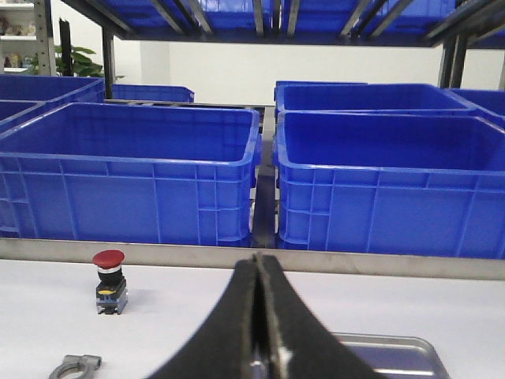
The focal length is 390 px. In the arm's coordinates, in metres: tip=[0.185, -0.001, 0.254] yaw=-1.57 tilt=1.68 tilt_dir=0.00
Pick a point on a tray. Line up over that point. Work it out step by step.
Tray: pixel (387, 351)
Going straight down, the gripper lands: below the picture
Error right in the picture ≈ 0.146 m
Error up in the picture ≈ 0.276 m
Picture right, in the arm's axes = (cos(yaw), sin(yaw)) = (cos(-1.57), sin(-1.57)) = (0.001, -1.000)
Picture up, in the arm's axes = (-sin(yaw), cos(yaw)) = (1.000, 0.001)
Move = error right · picture right + error up · picture up = 0.146 · (0.001, -1.000) + 0.276 · (1.000, 0.001) = (0.276, -0.146) m
New position = tip + move = (0.185, -0.001) + (0.276, -0.146) = (0.461, -0.147) m
Distance to move = √(0.276² + (-0.146)²) = 0.312 m
Lined up already (within 0.02 m)? 0.312 ≥ 0.02, so no
